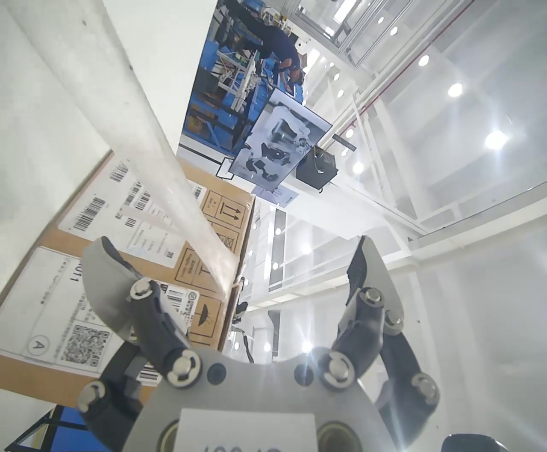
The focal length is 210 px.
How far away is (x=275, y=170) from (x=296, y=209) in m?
1.665

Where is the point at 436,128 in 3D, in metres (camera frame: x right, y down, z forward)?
(3.378, -1.942, 3.716)

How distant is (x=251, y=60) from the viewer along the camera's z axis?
275.7 centimetres

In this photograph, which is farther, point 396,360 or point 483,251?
point 483,251

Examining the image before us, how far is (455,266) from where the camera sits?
3.595 m

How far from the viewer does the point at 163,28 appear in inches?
7.36

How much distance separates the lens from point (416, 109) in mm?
4066

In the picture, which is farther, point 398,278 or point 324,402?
point 398,278

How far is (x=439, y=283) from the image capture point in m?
3.815

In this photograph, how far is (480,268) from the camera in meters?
3.196

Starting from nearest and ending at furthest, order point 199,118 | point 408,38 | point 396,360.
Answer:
1. point 396,360
2. point 199,118
3. point 408,38

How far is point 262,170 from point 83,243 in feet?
10.324

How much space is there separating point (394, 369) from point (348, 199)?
16.038ft

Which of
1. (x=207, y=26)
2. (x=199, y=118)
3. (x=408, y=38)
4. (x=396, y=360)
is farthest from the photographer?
(x=408, y=38)

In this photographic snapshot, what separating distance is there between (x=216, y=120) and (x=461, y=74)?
441.9 centimetres

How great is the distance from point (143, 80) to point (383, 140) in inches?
221.40

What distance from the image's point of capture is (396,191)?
14.376 ft

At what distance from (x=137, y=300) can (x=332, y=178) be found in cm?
449.8

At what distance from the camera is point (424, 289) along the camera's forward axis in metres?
4.072

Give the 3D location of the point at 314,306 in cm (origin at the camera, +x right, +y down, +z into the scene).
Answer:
(133.5, 191.2, 509.2)

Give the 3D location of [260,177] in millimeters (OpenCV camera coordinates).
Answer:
(-22, -842, 3306)

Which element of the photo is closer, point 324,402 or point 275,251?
point 324,402

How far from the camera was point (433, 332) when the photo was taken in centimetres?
378.2
